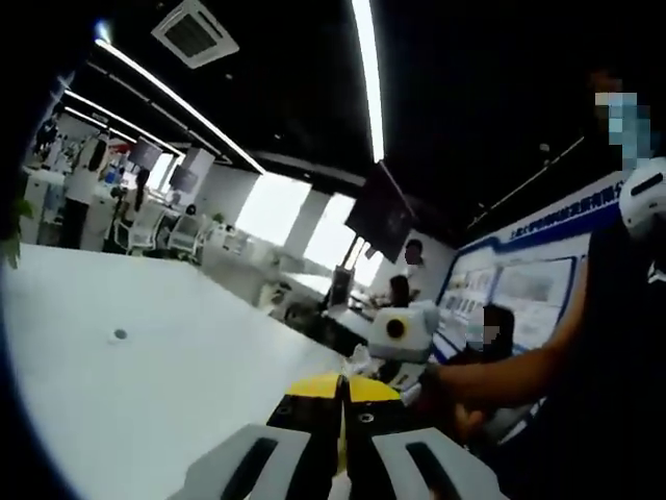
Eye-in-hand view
### What's nearer the camera in this picture, point (159, 322) or point (315, 296)?
point (159, 322)

### point (466, 307) or point (350, 90) nearer to camera
point (350, 90)

### Tell me the distance between the camera and point (233, 243).
12.8 ft

